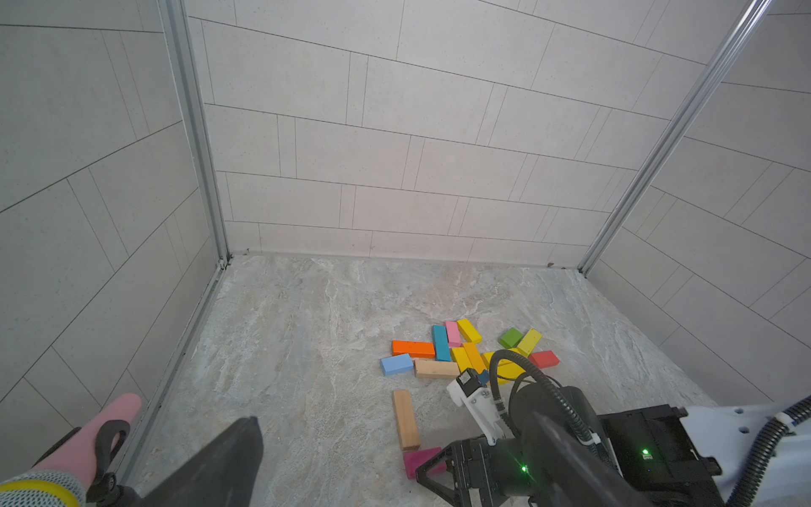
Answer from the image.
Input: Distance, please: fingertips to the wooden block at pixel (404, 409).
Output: Close to 415 millimetres.
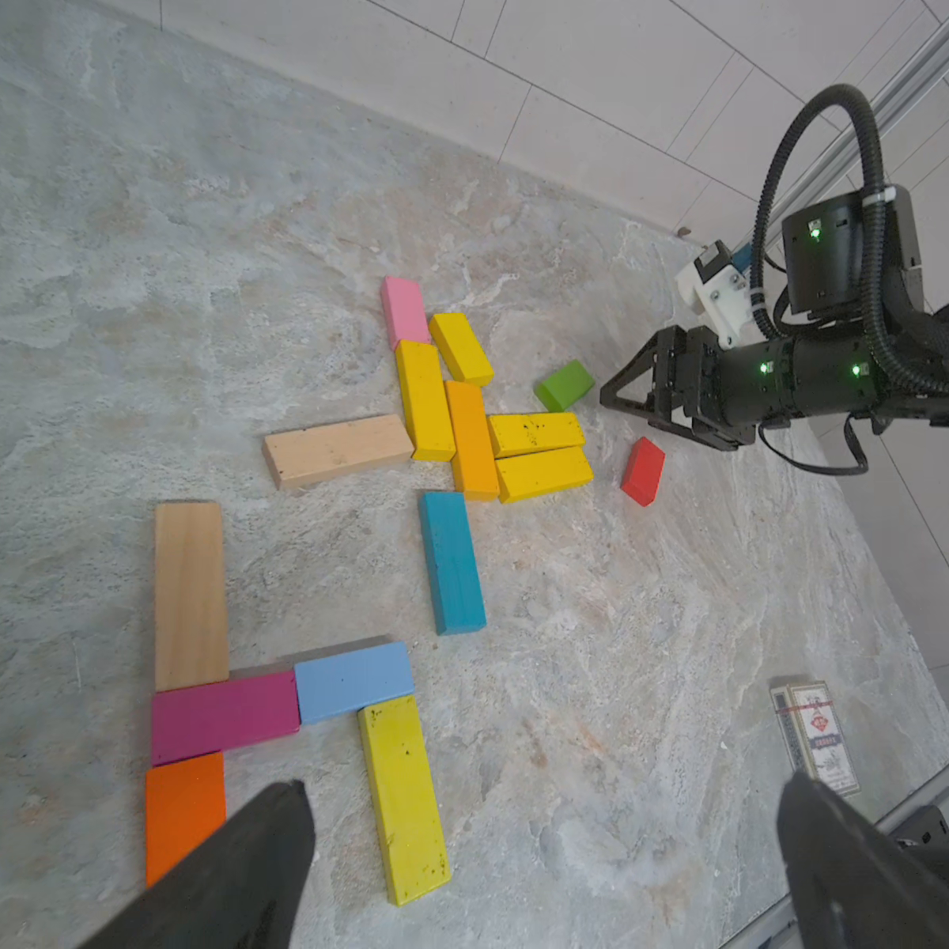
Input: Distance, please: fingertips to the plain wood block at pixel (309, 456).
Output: Close to 277 millimetres.
